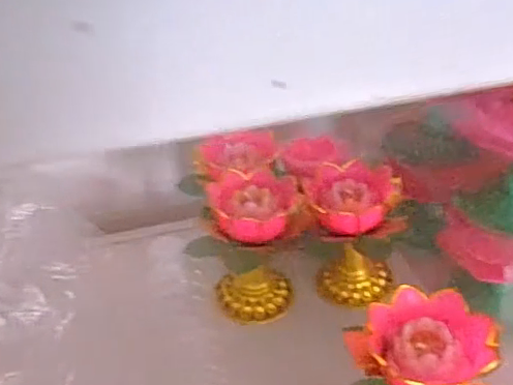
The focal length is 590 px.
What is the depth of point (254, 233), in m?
0.434
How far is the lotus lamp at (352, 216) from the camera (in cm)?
48.0
